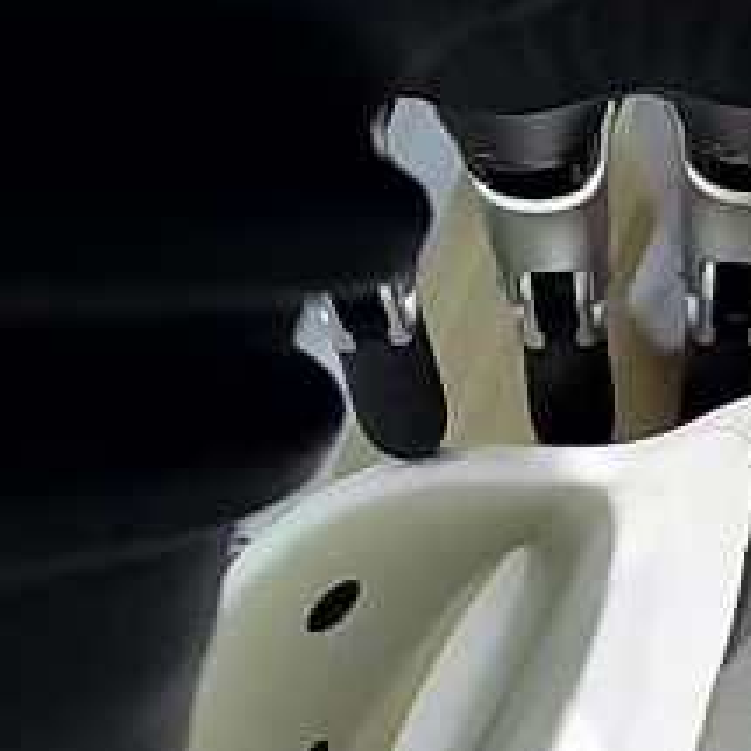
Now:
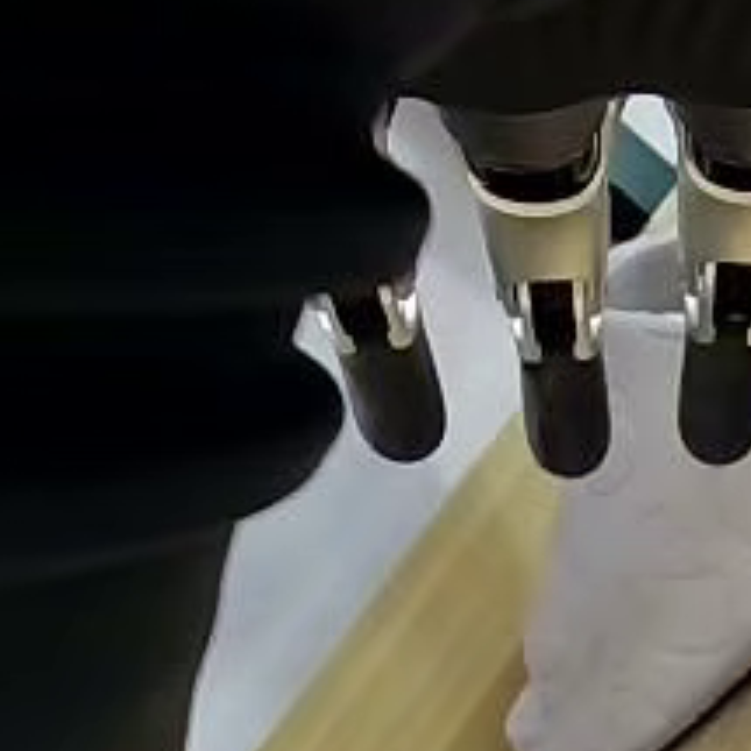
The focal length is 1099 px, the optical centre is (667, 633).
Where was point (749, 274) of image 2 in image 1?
on the gripper
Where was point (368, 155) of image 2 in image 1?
on the gripper
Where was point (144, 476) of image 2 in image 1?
on the gripper
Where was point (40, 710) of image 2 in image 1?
on the gripper
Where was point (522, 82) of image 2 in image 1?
on the gripper
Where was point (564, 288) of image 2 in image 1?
on the gripper
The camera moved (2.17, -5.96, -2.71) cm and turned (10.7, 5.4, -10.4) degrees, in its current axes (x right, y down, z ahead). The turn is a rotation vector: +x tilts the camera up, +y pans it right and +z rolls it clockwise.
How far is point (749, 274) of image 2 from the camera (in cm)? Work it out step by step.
Match in image 1: it moves with the camera, so can't triangulate
Depth by eye ≈ 14.6 cm
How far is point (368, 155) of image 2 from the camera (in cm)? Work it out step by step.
Match in image 1: it moves with the camera, so can't triangulate
Depth by eye ≈ 5.7 cm
